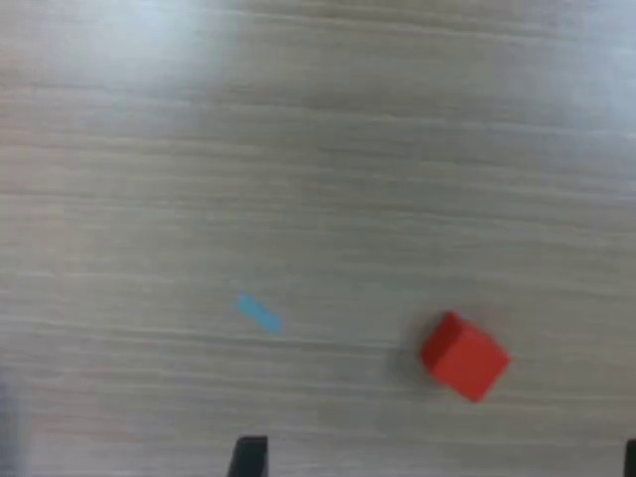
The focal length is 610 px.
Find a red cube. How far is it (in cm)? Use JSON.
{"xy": [462, 357], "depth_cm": 25.7}
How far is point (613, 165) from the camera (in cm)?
26.9
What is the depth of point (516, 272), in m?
0.277
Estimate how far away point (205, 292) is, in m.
0.274
